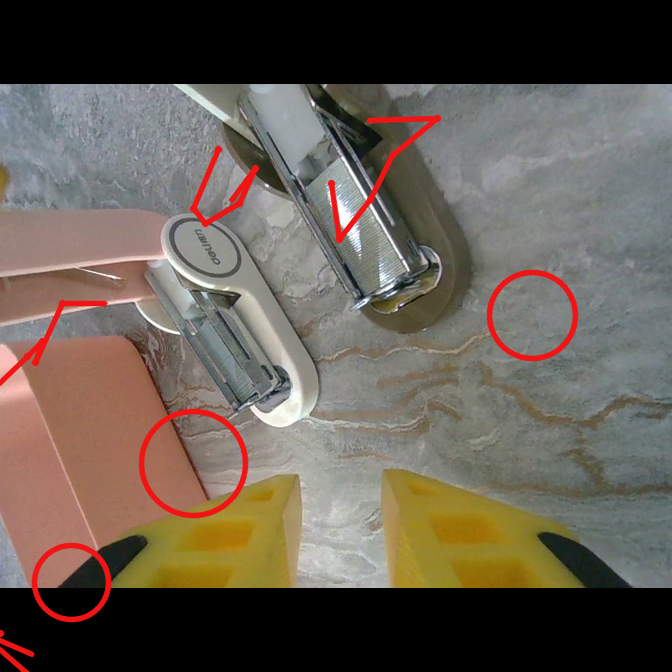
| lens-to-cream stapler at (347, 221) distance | 8cm |
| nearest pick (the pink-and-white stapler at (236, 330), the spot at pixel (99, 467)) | The pink-and-white stapler at (236, 330) |
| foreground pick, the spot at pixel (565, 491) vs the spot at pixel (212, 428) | The spot at pixel (565, 491) |
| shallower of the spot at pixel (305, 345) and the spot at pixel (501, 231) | The spot at pixel (501, 231) |
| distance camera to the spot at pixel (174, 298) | 12cm |
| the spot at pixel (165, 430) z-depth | 17cm |
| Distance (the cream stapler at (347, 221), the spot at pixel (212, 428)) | 11cm |
